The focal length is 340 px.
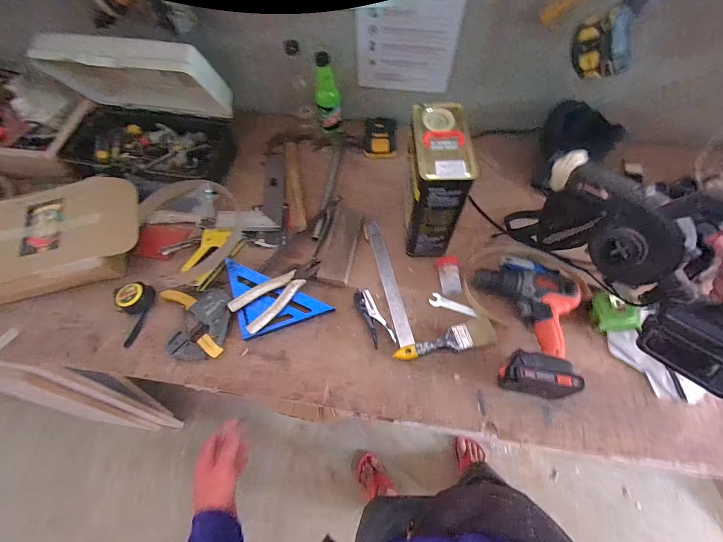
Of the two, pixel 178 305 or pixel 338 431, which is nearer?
pixel 178 305

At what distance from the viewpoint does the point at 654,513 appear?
1.162m

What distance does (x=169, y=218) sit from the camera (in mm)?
788

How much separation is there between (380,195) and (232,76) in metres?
0.468

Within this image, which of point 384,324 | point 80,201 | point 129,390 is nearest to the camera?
point 384,324

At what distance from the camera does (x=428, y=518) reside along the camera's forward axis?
47.6 centimetres

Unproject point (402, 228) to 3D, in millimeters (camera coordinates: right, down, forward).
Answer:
(92, -95, 757)

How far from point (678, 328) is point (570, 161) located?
24.6 cm

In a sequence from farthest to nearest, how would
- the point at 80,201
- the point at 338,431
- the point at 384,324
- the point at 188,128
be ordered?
1. the point at 338,431
2. the point at 188,128
3. the point at 80,201
4. the point at 384,324

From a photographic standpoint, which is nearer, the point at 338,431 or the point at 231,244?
the point at 231,244

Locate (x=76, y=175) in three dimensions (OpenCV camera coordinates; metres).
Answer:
(-0.681, -0.229, 0.809)

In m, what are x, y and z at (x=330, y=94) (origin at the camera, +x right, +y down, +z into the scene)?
(-0.071, -0.410, 0.788)

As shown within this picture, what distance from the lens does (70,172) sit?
0.799 meters

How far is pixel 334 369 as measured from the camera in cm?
62.9

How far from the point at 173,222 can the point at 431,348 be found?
647 mm

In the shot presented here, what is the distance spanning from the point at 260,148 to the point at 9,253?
0.583m

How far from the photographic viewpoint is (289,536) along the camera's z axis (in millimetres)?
1135

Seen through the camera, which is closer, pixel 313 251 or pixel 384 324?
pixel 384 324

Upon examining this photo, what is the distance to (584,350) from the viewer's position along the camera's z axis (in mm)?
622

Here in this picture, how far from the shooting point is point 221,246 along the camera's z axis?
705mm

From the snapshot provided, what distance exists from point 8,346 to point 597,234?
42.84 inches

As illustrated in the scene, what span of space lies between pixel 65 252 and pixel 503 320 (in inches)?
35.68

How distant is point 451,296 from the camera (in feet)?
2.229
